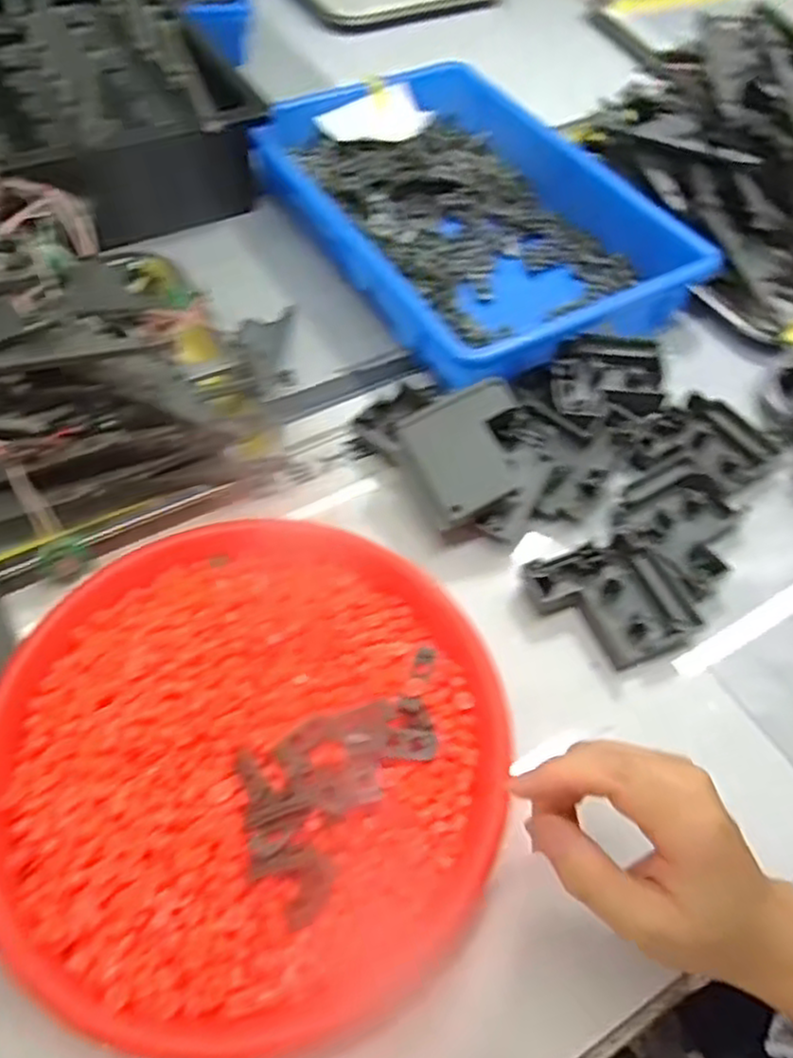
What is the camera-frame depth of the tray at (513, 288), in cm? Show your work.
Opposite edges: (308, 95), (638, 336)
Physical size across the line of sight ≈ 35.1 cm
Apparent size = √((638 − 308)² + (336 − 95)²) = 409 px
Focal length ≈ 730 px
Distance = focal length × physical size ÷ apparent size = 730 × 35.1 ÷ 409 = 62.6 cm
